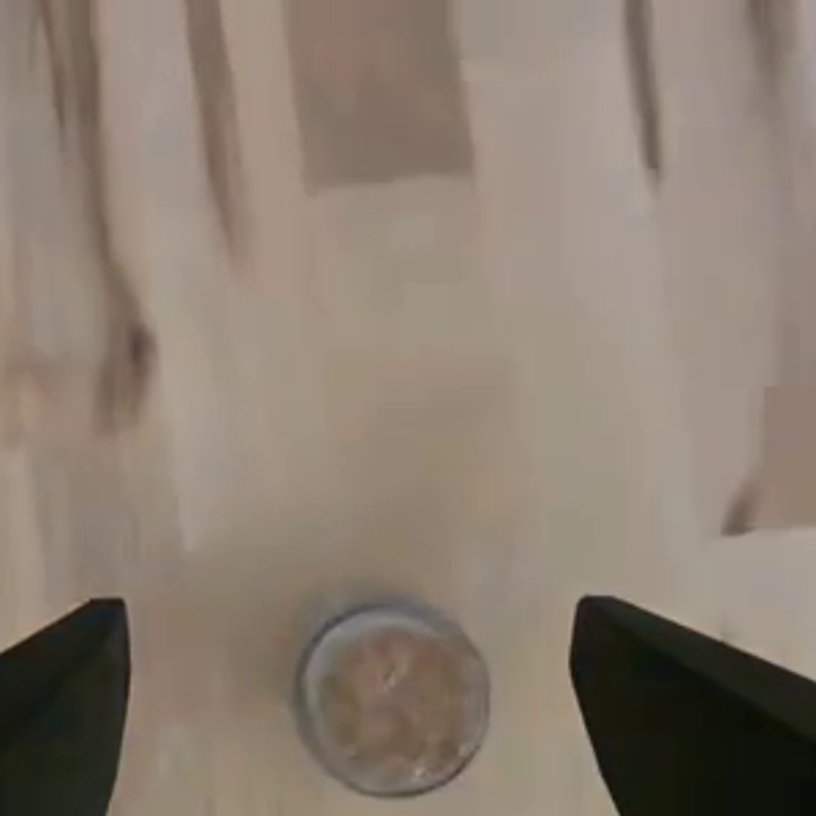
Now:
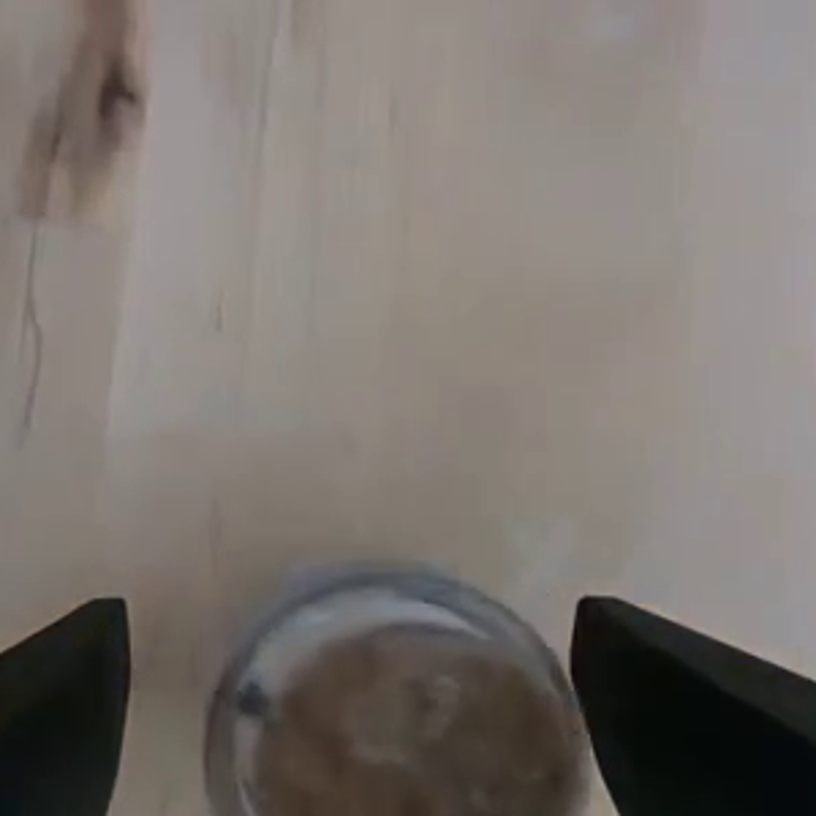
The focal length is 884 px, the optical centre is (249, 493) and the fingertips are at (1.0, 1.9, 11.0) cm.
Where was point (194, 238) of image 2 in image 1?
[208, 420]
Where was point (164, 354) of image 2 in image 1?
[208, 495]
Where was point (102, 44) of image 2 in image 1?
[124, 322]
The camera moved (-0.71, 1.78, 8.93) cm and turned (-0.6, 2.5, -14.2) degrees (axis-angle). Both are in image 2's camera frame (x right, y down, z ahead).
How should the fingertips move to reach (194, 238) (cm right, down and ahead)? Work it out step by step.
In image 1: (208, 420)
Lens distortion: small
Without the rotation = (208, 420) rotated by (0.6, -2.5, 14.2) degrees = (190, 398)
Parallax in y = 398 - 238 = 160 px
Pixels from centre = 398 - 493 = -95 px
Depth = (focal length · move down - pixels from centre · move ahead) / parallax = (884 · 1.78 - (-95) · 8.93) / 160 = (1573.52 - (-848.35)) / 160 = 2421.87 / 160 = 15.1 cm
Right of the camera = (x - centre x) · depth / focal length = (194 - 249) · 15.1 / 884 = -0.9 cm
Down from the camera = (y - centre y) · depth / focal length = (238 - 493) · 15.1 / 884 = -4.4 cm
From the fingertips = (right, down, depth) - fingertips = (-0.9, -4.4, 15.1) - (1.0, 1.9, 11.0) = (-1.9, -6.3, 4.1) cm
Between the fingers? no
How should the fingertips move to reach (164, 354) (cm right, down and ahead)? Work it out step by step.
In image 1: (208, 495)
Lens distortion: small
Without the rotation = (208, 495) rotated by (0.6, -2.5, 14.2) degrees = (172, 471)
Parallax in y = 471 - 354 = 117 px
Pixels from centre = 471 - 493 = -22 px
Depth = (focal length · move down - pixels from centre · move ahead) / parallax = (884 · 1.78 - (-22) · 8.93) / 117 = (1573.52 - (-196.46)) / 117 = 1769.98 / 117 = 15.1 cm
Right of the camera = (x - centre x) · depth / focal length = (164 - 249) · 15.1 / 884 = -1.5 cm
Down from the camera = (y - centre y) · depth / focal length = (354 - 493) · 15.1 / 884 = -2.4 cm
From the fingertips = (right, down, depth) - fingertips = (-1.5, -2.4, 15.1) - (1.0, 1.9, 11.0) = (-2.5, -4.3, 4.1) cm
Between the fingers? no
